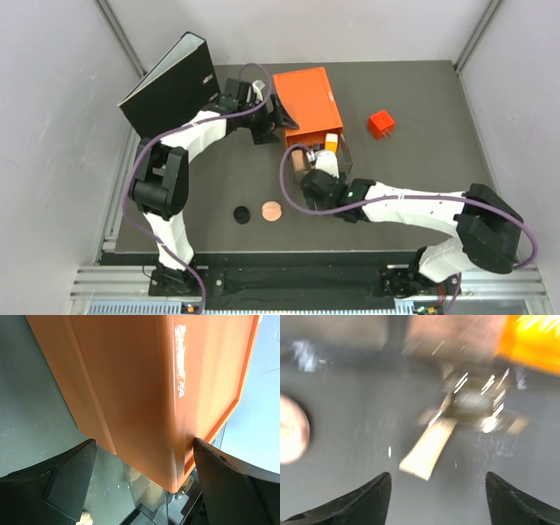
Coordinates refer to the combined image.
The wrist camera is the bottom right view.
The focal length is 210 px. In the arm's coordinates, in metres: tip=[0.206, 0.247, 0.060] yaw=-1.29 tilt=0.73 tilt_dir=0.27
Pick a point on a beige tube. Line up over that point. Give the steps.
Beige tube: pixel (429, 448)
Going straight down, the gripper lands at: (438, 461)
Offset right in the picture ≈ -0.009 m
Offset up in the picture ≈ 0.013 m
Picture right, in the arm's axes = (cos(yaw), sin(yaw)) = (cos(-1.29), sin(-1.29)) = (0.277, -0.961)
Picture up, in the arm's axes = (-sin(yaw), cos(yaw)) = (0.961, 0.277)
Move = offset right × picture right + offset up × picture up = -0.009 × (0.277, -0.961) + 0.013 × (0.961, 0.277) = (0.010, 0.012) m
New position = tip + move = (0.206, 0.247) + (0.010, 0.012) = (0.216, 0.259) m
Distance to move = √(0.010² + 0.012²) = 0.016 m
Lined up already (within 0.02 m)? 0.016 < 0.02, so yes
